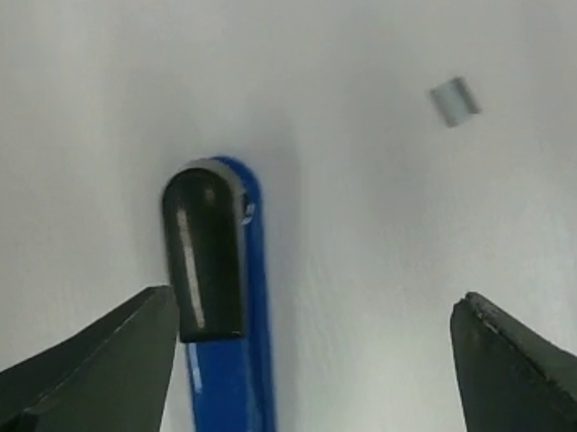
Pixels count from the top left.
Query: What is the forward (approach-axis) distance from the jaw tips to the blue stapler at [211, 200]?
Result: Still 73 millimetres.
Query: How far the fingers are from the small grey scrap?
Result: 169 millimetres from the fingertips.
Query: How far across, left or right, is the blue stapler from the jaws?
Result: 35 millimetres to the left.
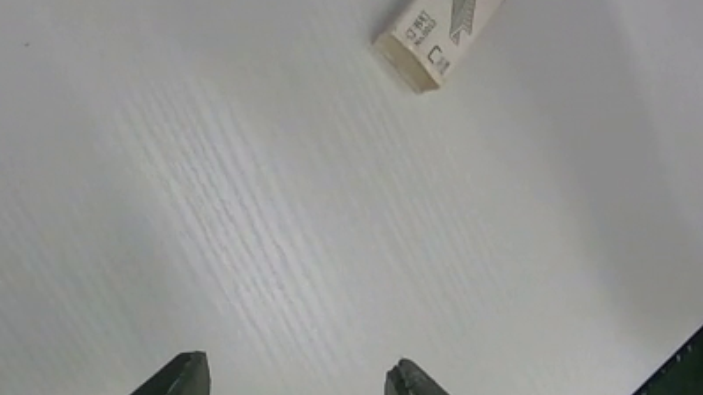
Query: What is the forward (approach-axis) distance from the jaw tips to the small whitish box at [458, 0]?
Result: Still 178 millimetres.
Query: How far across, left or right, is the small whitish box from the jaws?
Result: 64 millimetres to the right.
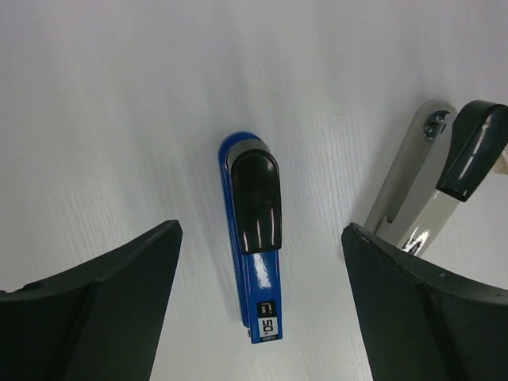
Query: What is the forward (approach-axis) distance from the jaw tips to the blue stapler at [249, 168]?
Result: Still 37 millimetres.
Query: How far across, left or right, is the blue stapler from the jaws?
Result: 6 millimetres to the left.
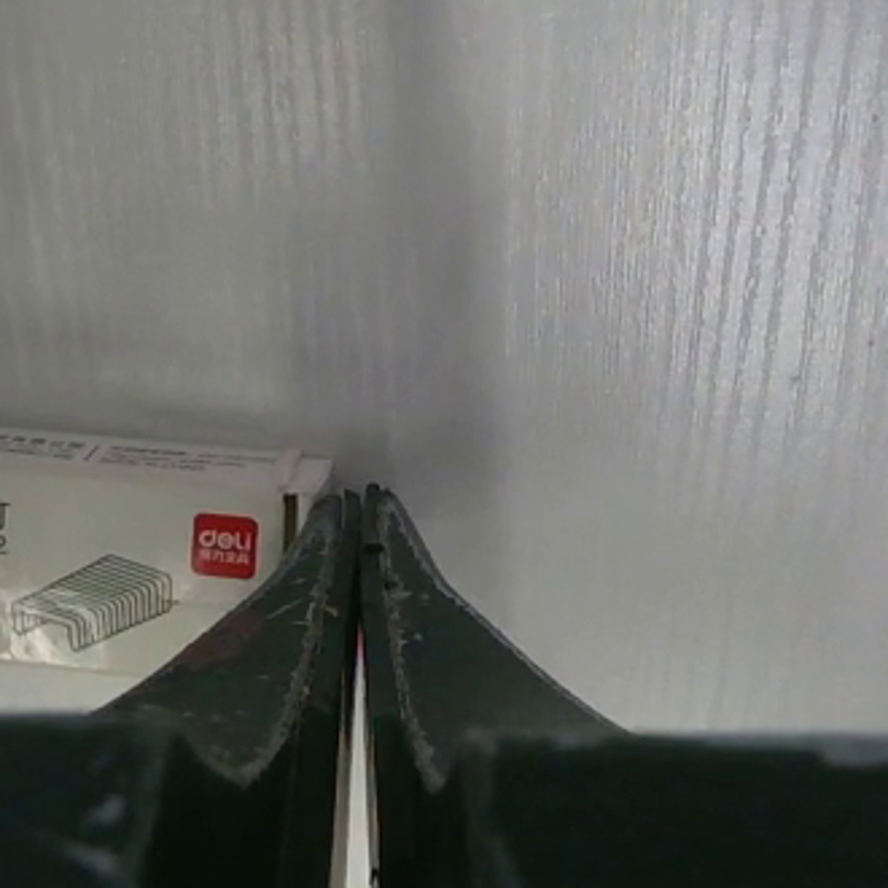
Query: How far across, left or right, is the small white staple box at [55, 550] from the jaws?
Result: 40 millimetres to the left.
